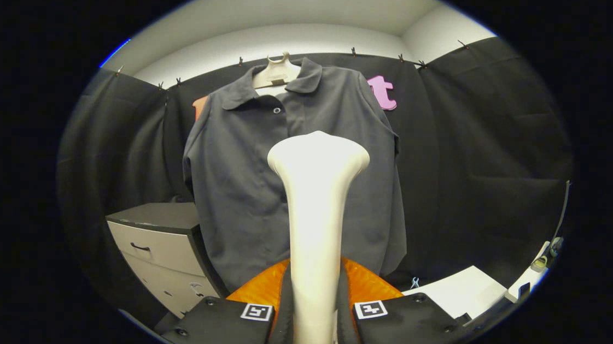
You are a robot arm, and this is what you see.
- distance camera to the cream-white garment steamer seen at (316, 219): 113 millimeters.
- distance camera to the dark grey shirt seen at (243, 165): 332 millimeters.
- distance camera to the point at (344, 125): 323 millimeters.
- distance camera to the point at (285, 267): 109 millimeters.
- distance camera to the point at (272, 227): 317 millimeters.
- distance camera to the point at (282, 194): 318 millimeters.
